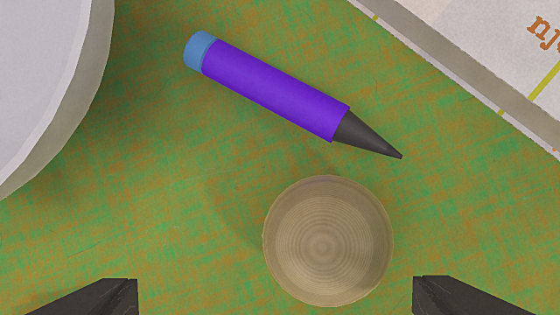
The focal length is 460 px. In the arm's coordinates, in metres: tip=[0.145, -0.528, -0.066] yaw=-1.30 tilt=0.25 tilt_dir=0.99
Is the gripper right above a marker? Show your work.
Marker: pixel (282, 94)
Where the gripper would land: (281, 286)
Gap right in the image: about -0.002 m
Gap up in the image: about 0.065 m
Image right, in the arm's axes = (cos(yaw), sin(yaw)) = (cos(-1.30), sin(-1.30)) = (0.267, -0.964)
Image up, in the arm's axes = (-sin(yaw), cos(yaw)) = (0.964, 0.267)
Move = gap right * image right + gap up * image up = -0.002 * (0.267, -0.964) + 0.065 * (0.964, 0.267) = (0.062, 0.019) m
Target = tip + move = (0.145, -0.528) + (0.062, 0.019) = (0.207, -0.509) m
Distance to move = sqrt(0.062^2 + 0.019^2) = 0.065 m
Lined up (within 0.02 m)? 0.065 >= 0.02, so no
